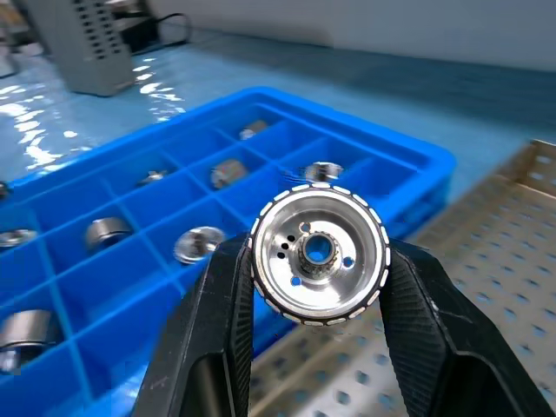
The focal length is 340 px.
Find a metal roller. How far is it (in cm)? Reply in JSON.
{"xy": [319, 241], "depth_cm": 9.2}
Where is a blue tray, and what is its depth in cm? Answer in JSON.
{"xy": [113, 297], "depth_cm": 22.4}
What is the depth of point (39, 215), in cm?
26.5
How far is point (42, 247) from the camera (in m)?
0.225
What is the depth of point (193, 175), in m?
0.273
